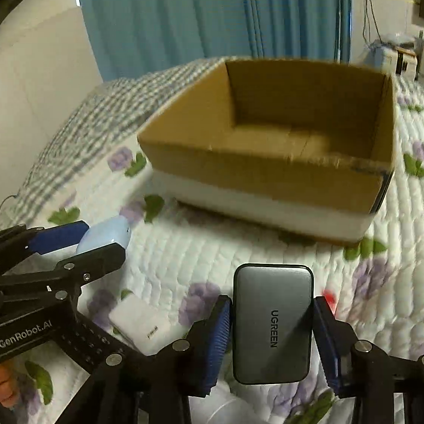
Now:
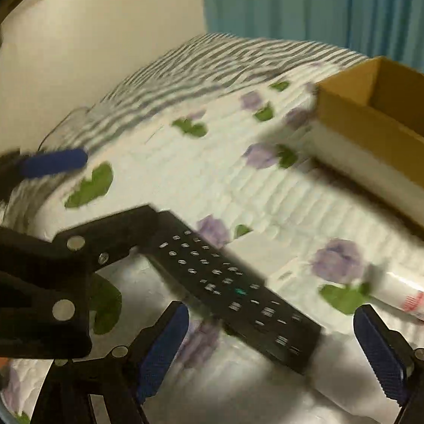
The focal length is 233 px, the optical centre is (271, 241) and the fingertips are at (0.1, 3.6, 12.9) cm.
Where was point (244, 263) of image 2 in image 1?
[122, 328]
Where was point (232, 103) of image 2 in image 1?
[101, 171]
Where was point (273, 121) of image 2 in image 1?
[144, 171]
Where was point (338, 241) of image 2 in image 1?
[196, 285]
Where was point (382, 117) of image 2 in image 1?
[191, 146]
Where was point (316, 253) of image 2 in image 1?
[181, 301]
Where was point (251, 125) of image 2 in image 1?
[123, 184]
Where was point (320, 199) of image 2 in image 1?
[178, 245]
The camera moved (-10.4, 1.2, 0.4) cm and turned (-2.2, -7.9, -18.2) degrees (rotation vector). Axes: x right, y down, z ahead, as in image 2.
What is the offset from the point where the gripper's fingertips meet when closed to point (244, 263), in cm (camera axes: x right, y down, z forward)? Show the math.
In image 1: (122, 328)
Lens distortion: too large to triangulate
Depth ≈ 17.9 cm
Right of the camera = (x - centre x) · depth / focal length = (244 - 271) · 17.9 / 233 = -2.1 cm
Down from the camera = (y - centre y) · depth / focal length = (263 - 241) · 17.9 / 233 = 1.7 cm
Offset = (right, down, depth) - fingertips = (-2.1, 1.7, 17.9) - (0.1, 3.6, 12.9) = (-2.2, -1.9, 5.0) cm
If I closed now, would that point be between the fingertips? no
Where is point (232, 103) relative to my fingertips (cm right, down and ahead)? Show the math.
In image 1: (101, 171)
Lens distortion: too large to triangulate
Depth ≈ 25.9 cm
Right of the camera ≈ -5.1 cm
Down from the camera ≈ -17.8 cm
Offset = (right, down, depth) - fingertips = (-5.1, -17.8, 25.9) - (0.1, 3.6, 12.9) = (-5.2, -21.4, 13.0) cm
If I closed now, would that point be between the fingertips? no
